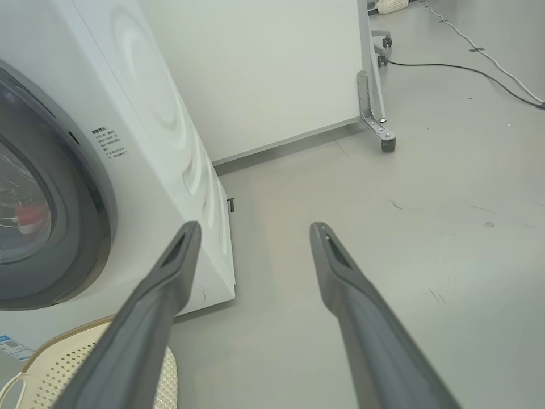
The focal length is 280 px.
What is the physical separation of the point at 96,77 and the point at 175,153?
206 mm

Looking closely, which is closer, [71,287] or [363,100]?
[71,287]

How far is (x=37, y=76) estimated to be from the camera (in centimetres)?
28.5

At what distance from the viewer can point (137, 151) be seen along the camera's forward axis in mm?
364

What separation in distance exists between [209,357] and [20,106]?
0.513m

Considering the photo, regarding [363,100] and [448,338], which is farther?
[363,100]

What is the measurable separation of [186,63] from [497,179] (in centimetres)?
87.9

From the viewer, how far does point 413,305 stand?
52.9 centimetres

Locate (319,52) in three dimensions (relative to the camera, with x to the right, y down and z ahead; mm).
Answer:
(143, -466, 861)

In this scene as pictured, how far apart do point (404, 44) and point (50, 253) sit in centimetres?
207.4

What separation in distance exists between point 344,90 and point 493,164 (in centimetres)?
47.2

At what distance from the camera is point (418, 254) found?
0.612 metres

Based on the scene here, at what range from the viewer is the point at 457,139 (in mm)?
884

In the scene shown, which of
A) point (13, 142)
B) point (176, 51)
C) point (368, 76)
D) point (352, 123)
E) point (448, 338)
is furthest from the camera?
point (352, 123)

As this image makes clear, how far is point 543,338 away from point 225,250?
566 millimetres

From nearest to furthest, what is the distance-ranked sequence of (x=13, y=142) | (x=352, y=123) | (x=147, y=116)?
(x=13, y=142) < (x=147, y=116) < (x=352, y=123)

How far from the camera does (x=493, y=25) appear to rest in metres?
1.598

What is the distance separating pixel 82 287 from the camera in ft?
1.424

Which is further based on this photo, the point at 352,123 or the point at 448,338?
the point at 352,123

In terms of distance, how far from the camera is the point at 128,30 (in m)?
0.443

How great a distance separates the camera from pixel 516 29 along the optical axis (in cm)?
146.0

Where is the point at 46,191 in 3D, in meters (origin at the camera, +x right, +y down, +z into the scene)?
(-0.313, -0.018, 0.349)

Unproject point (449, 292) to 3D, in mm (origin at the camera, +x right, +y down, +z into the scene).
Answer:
(322, 160, 534)
